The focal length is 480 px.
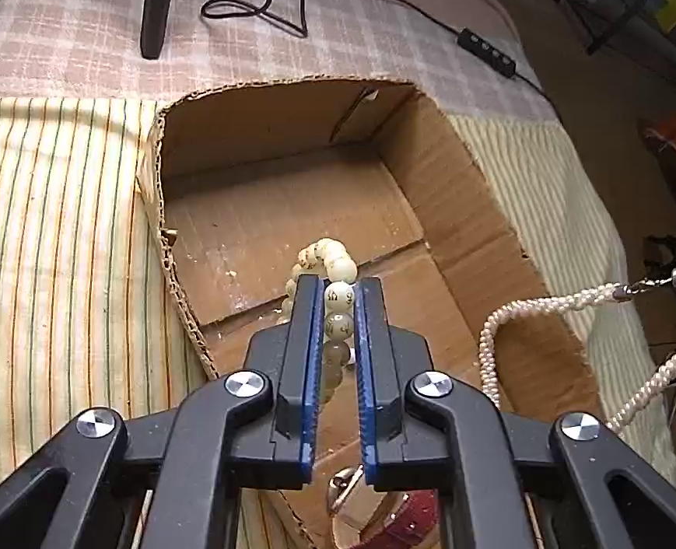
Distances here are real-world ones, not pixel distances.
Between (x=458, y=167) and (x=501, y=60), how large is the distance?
9.82 inches

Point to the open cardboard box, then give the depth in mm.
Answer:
(458, 176), 272 mm

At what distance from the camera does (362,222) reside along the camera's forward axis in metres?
0.28

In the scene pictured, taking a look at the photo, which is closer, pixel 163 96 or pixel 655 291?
pixel 163 96

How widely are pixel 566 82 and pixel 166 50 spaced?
1.41 meters

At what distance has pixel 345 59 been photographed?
1.143ft

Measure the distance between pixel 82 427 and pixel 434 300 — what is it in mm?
241

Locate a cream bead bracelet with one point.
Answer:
(326, 270)

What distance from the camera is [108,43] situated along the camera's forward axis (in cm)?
25.7

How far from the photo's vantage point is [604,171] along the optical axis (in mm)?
1192

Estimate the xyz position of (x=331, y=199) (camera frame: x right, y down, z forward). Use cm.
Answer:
(-0.4, -4.4, 28.1)

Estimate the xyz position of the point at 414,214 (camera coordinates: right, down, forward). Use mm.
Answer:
(49, -38, 303)

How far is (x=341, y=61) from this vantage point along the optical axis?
0.34 meters

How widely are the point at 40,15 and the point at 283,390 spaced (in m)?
0.30

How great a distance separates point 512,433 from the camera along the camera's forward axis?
0.253 feet

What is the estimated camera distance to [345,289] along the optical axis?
127 mm

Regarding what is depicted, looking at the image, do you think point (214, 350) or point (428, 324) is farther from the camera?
point (428, 324)

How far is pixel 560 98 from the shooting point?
124.5cm

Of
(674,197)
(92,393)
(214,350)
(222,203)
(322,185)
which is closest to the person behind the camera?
(92,393)

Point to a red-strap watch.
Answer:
(380, 511)
